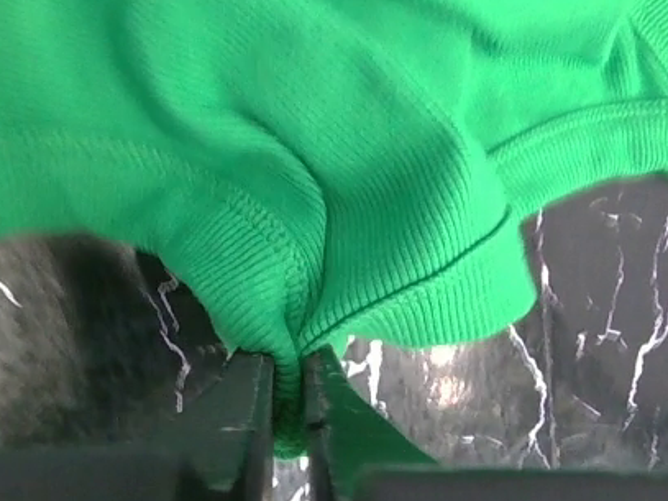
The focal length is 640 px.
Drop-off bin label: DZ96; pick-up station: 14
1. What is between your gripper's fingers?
Green ribbed fabric
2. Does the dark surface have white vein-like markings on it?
Yes, there are white vein-like lines running across the dark surface.
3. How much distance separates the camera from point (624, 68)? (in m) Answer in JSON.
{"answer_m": 0.192}
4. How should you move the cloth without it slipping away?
Keep a firm pinch on the fabric and lift it slowly so that it doesn't slip or stretch.
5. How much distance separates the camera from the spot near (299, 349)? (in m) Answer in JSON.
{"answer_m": 0.137}
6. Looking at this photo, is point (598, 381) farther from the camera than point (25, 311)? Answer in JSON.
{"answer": true}
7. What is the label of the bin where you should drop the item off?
DZ96
